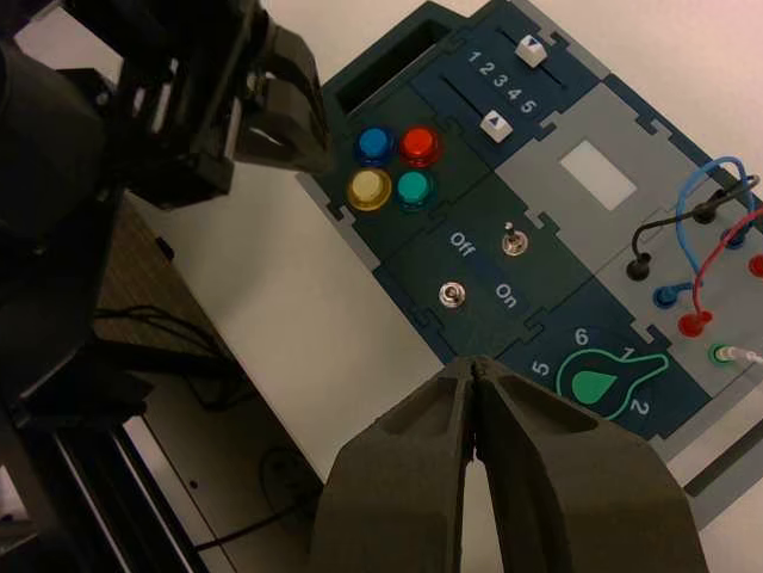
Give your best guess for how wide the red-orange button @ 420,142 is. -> About 2.8 centimetres across.
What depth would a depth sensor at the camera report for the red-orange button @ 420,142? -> The depth is 35.7 centimetres.
